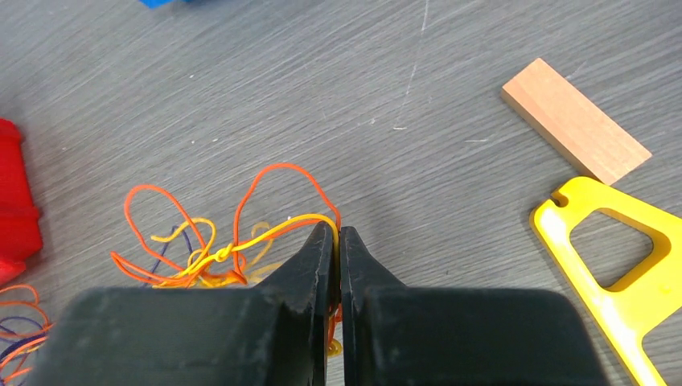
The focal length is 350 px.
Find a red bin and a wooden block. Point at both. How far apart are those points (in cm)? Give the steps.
Red bin: at (20, 232), depth ≈ 30.3 cm
Wooden block: at (597, 146), depth ≈ 17.6 cm
Offset in the image plane ≈ 41.8 cm
Depth offset = 30.3 − 17.6 = 12.7 cm
Straight-line distance = √(offset in the image plane² + depth offset²) = √(41.8² + 12.7²) = 43.7 cm
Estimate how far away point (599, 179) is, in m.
0.175
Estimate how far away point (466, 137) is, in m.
0.211
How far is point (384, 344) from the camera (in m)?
0.032
